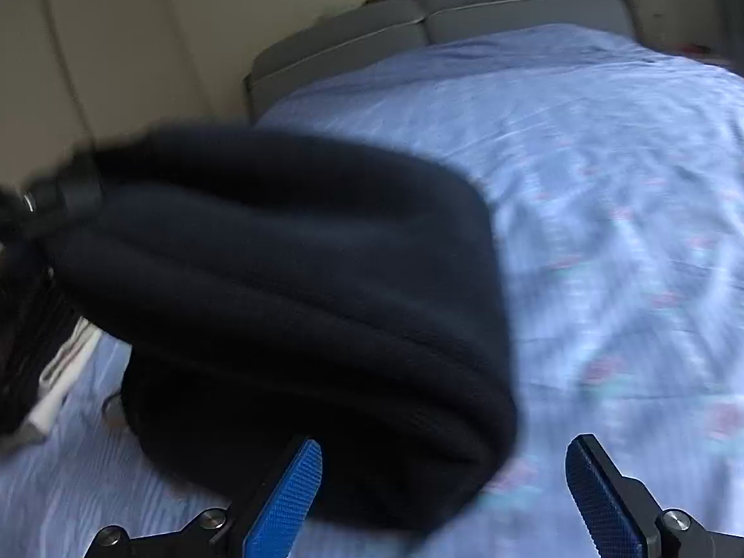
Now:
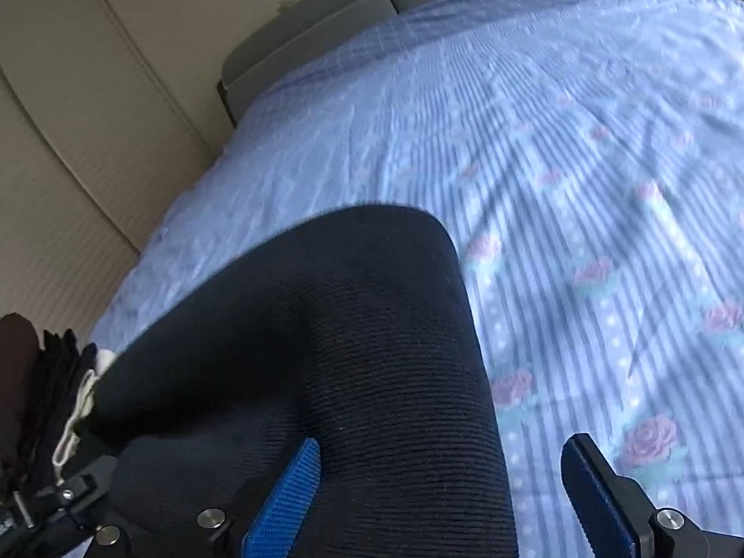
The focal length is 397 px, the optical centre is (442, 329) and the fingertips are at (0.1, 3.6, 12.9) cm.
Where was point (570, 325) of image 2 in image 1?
[543, 293]
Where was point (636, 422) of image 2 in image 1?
[592, 358]
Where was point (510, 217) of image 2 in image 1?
[508, 220]
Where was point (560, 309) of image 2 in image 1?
[537, 283]
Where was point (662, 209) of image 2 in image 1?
[629, 226]
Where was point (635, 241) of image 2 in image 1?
[605, 244]
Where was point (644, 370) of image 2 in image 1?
[603, 327]
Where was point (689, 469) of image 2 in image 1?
[632, 390]
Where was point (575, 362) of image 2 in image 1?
[543, 317]
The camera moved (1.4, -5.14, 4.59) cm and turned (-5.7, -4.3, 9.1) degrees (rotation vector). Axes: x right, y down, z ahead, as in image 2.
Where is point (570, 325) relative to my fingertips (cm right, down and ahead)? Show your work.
In image 1: (543, 293)
Lens distortion: small
Corrected for the turn = (543, 293) rotated by (5.7, 4.3, -9.1) degrees = (567, 233)
Parallax in y = 233 - 325 = -92 px
Pixels from centre = 233 - 329 = -96 px
Depth = (focal length * move down - pixels from centre * move ahead) / parallax = (397 * (-5.14) - (-96) * 4.59) / (-92) = (-2040.58 - (-440.64)) / (-92) = -1599.94 / (-92) = 17.4 cm
Right of the camera ≈ 5.8 cm
Down from the camera ≈ -0.2 cm
Offset = (right, down, depth) - fingertips = (5.8, -0.2, 17.4) - (0.1, 3.6, 12.9) = (5.7, -3.8, 4.5) cm
Would the fingertips close on that exact spot? no
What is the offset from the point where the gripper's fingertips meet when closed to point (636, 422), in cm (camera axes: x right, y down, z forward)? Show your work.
In image 1: (592, 358)
Lens distortion: too large to triangulate
Estimated depth ≈ 13.4 cm
Right of the camera ≈ 7.3 cm
Down from the camera ≈ 3.5 cm
Offset = (right, down, depth) - fingertips = (7.3, 3.5, 13.4) - (0.1, 3.6, 12.9) = (7.2, -0.1, 0.5) cm
Would the fingertips close on that exact spot? no
